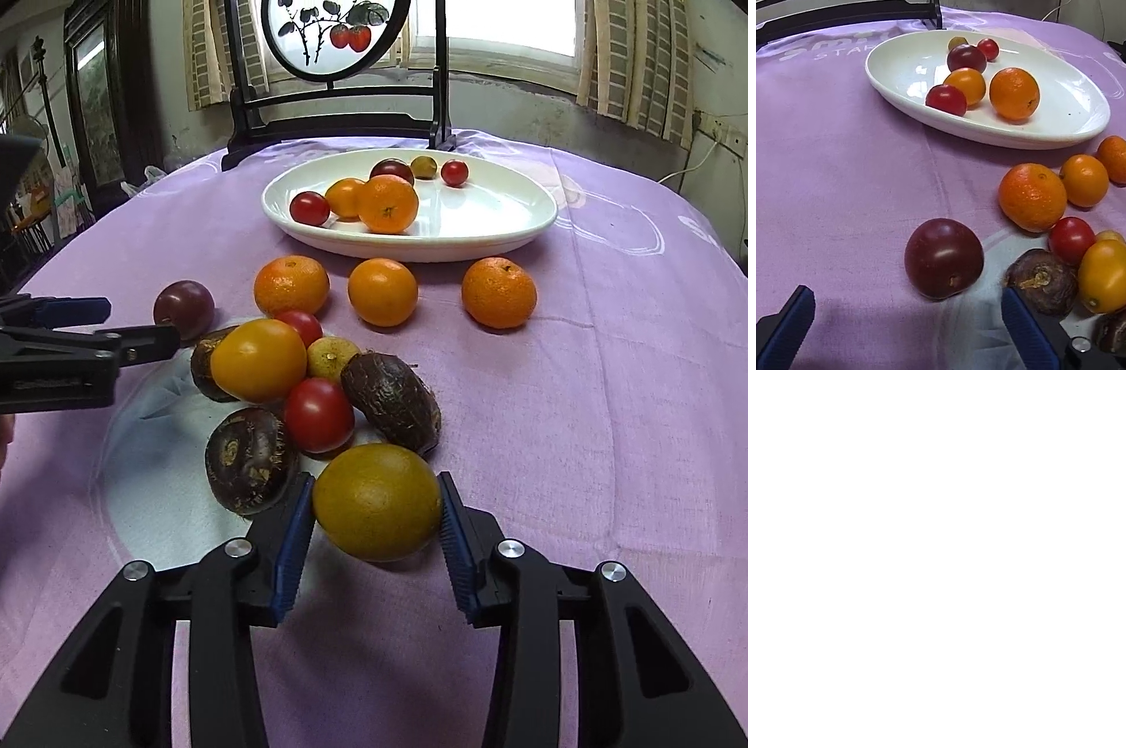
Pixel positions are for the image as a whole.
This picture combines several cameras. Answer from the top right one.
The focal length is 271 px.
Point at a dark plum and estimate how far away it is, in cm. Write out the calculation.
Position in the image: (943, 258)
Endpoints: (907, 276), (977, 238)
Span in pixels = sqrt((977 - 907)**2 + (276 - 238)**2) = 80 px
Actual span ~ 3.7 cm
Distance from the camera = focal length * actual span / span in pixels = 271 * 3.7 / 80 = 12.5 cm
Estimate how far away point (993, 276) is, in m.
0.143
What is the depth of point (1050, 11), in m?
0.764
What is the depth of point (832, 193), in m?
0.178
